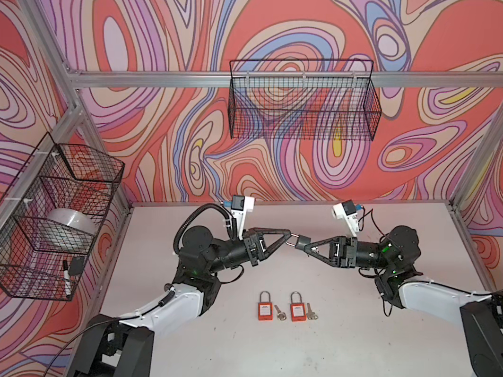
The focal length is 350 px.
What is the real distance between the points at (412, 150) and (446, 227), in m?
0.296
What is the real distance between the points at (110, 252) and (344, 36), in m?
0.953
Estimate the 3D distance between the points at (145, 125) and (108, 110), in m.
0.105
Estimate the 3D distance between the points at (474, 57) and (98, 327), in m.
1.076
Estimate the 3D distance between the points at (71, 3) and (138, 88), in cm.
22.4
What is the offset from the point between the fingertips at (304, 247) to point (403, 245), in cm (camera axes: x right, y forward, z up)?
18.7, -8.3, 0.6
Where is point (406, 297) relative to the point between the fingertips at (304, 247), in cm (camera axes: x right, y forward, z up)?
19.3, -7.9, -9.4
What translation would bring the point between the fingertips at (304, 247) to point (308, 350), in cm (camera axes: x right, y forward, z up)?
2.3, 14.7, -27.2
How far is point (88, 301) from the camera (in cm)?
102.6
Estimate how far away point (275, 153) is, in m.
1.142
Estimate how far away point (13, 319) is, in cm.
73.8
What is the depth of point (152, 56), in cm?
90.1
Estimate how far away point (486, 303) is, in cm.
53.2
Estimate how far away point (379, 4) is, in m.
0.829
